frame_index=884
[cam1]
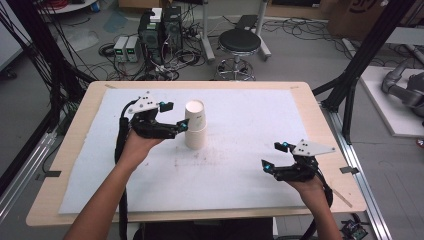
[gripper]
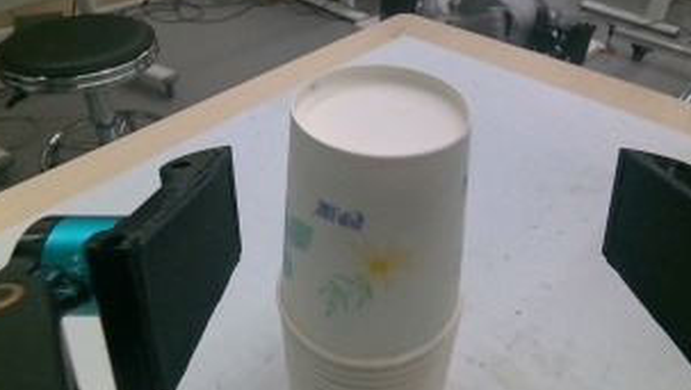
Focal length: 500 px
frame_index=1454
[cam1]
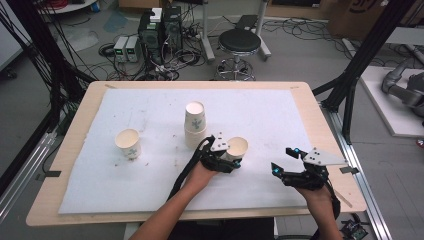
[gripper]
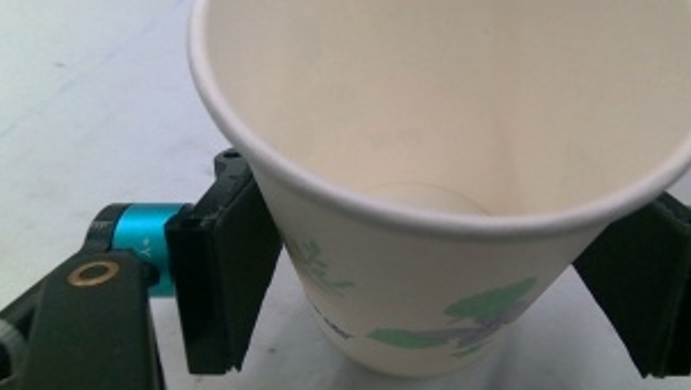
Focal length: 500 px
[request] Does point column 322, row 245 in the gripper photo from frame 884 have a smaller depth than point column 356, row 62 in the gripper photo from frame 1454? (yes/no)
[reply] No
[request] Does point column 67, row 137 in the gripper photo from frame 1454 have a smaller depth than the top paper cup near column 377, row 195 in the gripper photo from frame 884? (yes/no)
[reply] No
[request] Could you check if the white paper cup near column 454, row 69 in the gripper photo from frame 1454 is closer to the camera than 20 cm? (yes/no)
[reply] Yes
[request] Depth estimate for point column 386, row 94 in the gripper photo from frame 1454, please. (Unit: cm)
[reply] 9.8 cm
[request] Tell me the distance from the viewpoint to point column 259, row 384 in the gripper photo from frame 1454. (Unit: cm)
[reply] 11.6 cm
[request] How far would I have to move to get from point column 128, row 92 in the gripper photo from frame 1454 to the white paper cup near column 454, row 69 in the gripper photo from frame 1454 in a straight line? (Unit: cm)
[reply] 13.0 cm
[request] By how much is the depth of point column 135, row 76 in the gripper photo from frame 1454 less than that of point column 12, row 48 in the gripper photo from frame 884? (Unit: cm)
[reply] 86.0 cm
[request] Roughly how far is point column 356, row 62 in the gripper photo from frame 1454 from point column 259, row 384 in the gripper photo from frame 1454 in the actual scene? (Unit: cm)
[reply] 7.5 cm
